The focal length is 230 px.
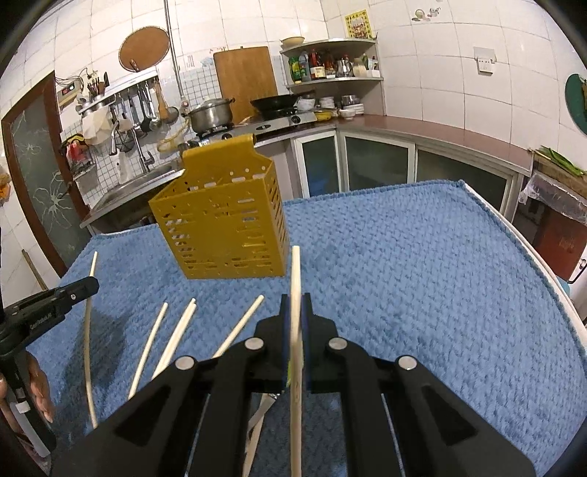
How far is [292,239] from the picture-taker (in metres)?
0.345

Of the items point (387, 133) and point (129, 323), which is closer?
point (129, 323)

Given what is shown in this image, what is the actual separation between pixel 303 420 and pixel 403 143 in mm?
1092

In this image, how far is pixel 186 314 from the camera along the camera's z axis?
24.4 centimetres

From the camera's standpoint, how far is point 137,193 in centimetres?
83.5

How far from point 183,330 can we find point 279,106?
1.328 meters

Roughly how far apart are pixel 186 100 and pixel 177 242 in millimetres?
1396

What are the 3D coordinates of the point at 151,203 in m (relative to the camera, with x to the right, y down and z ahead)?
(-0.173, -0.045, 0.232)

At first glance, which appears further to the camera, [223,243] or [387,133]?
[387,133]

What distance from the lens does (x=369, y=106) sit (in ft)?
5.011

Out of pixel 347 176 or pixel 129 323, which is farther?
pixel 347 176

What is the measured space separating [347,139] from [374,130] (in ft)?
0.777

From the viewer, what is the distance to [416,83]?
108.2 centimetres

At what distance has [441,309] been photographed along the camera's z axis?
0.653ft

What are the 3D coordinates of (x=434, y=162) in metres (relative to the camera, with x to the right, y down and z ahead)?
(0.629, -0.350, 0.823)

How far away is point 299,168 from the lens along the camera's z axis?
1.246 m

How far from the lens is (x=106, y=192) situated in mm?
1138

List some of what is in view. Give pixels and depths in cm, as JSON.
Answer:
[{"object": "towel", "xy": [403, 256], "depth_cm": 27.5}]
